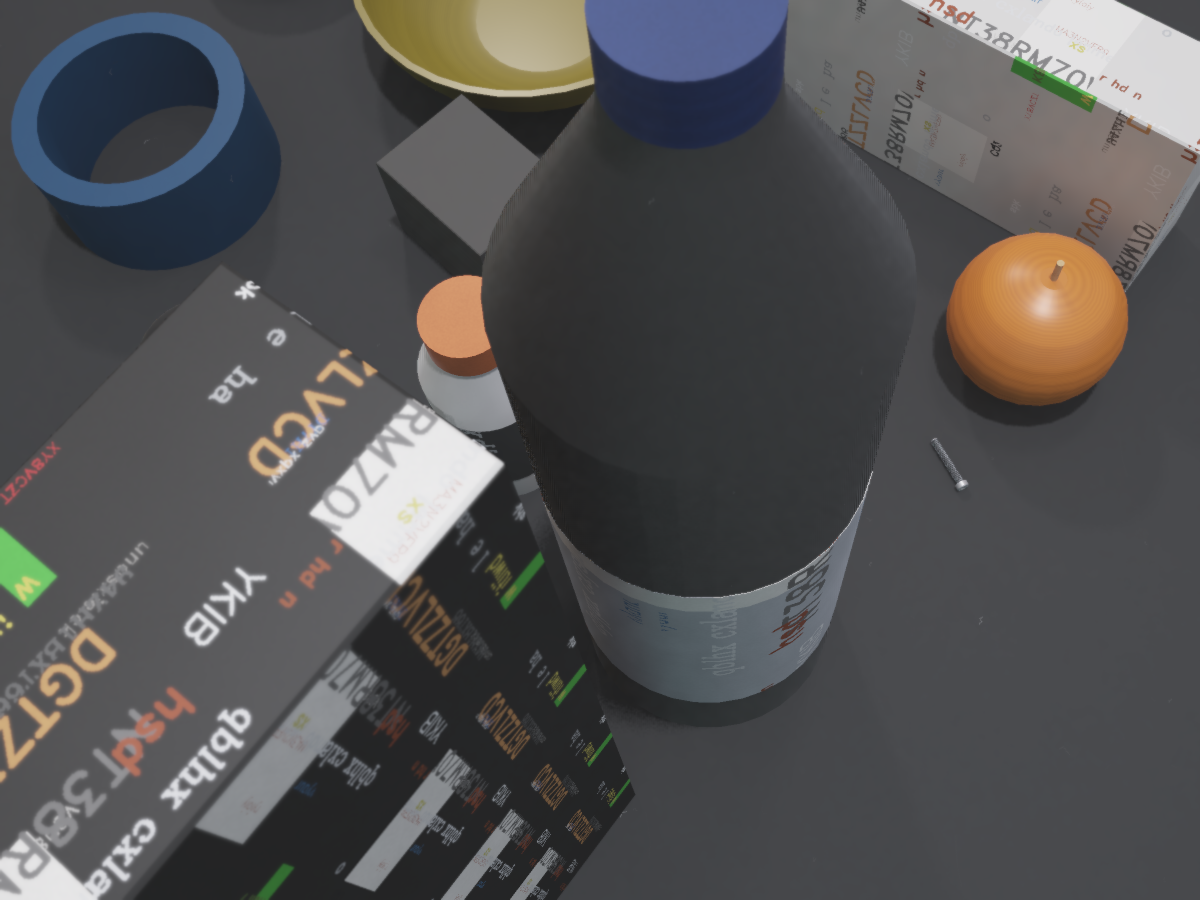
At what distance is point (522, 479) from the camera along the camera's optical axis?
1.599 ft

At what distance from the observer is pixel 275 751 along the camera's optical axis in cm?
17.2

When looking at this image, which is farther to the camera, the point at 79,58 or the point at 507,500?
the point at 79,58

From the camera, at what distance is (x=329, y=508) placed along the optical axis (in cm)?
17.9

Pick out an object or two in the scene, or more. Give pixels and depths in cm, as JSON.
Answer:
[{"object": "bolt", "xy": [949, 465], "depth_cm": 48.6}]

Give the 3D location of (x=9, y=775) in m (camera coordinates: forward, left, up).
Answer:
(0.168, 0.076, -0.042)

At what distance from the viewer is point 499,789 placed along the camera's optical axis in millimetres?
285

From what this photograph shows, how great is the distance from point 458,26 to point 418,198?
0.129 meters

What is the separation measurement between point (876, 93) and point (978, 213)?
65mm

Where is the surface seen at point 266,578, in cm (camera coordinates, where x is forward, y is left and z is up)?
(17.6, 4.5, -1.7)

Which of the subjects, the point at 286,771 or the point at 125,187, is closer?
the point at 286,771

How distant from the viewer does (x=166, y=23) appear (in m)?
0.547

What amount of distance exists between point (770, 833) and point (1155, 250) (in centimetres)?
27.5

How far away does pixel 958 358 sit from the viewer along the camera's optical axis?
47.9 cm

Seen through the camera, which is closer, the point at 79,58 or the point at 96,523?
the point at 96,523

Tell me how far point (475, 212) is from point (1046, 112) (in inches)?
8.27

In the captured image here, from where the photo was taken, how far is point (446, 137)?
511 millimetres

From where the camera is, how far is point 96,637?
0.174m
